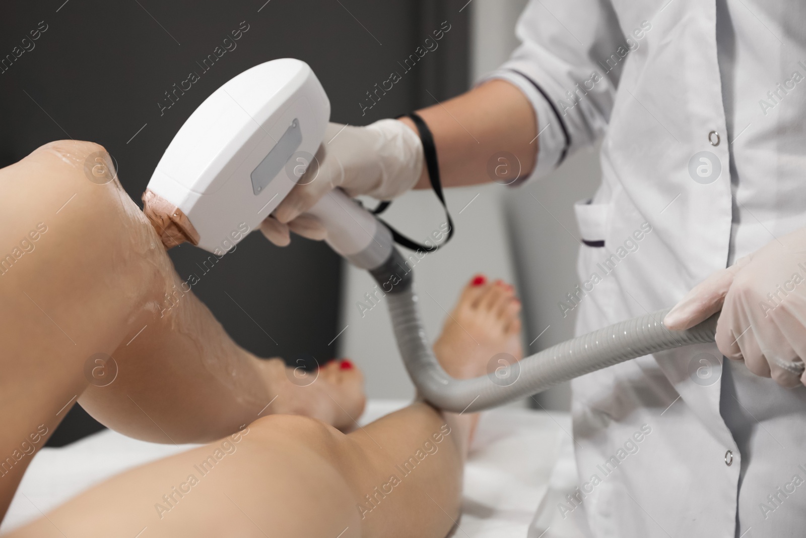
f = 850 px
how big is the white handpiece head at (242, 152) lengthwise 16.9 cm
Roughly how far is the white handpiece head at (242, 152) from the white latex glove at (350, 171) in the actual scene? 18.3 cm
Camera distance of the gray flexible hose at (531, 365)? 79.4 cm
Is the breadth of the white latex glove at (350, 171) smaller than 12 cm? Yep
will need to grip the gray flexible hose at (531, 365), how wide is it 3.4 cm
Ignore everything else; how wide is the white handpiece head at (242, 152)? 10.1 cm
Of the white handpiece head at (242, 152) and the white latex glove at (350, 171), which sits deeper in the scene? The white latex glove
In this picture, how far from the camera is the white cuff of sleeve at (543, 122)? 91.9 cm
